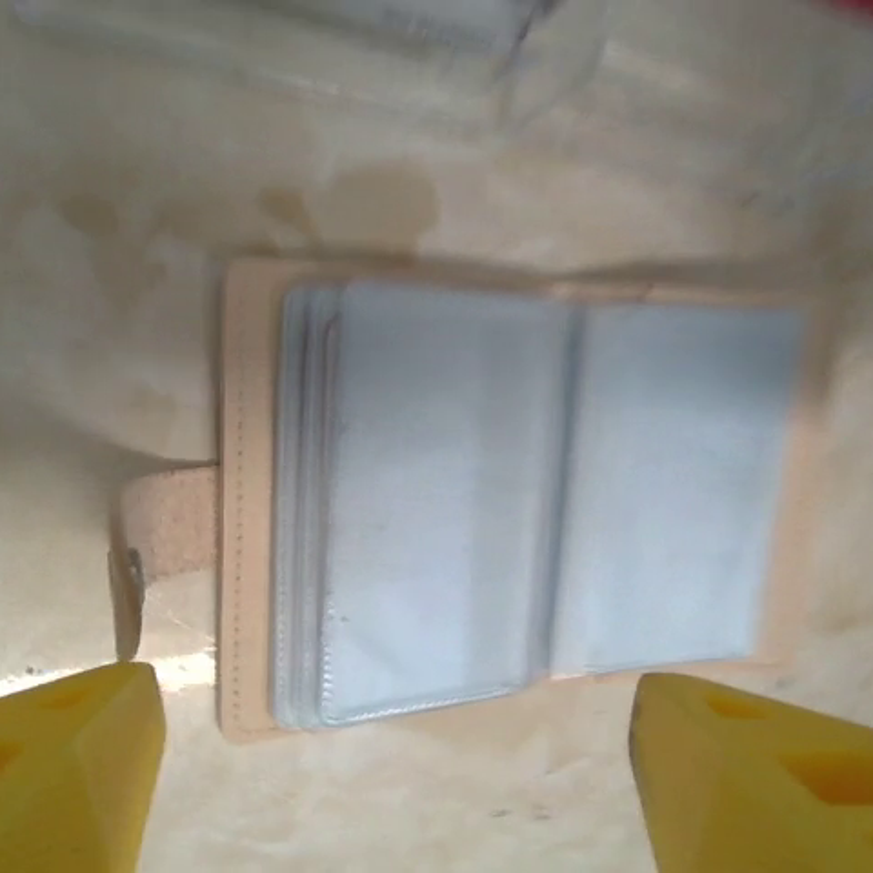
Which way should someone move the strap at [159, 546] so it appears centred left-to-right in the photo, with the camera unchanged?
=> right
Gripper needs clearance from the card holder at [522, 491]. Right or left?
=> left
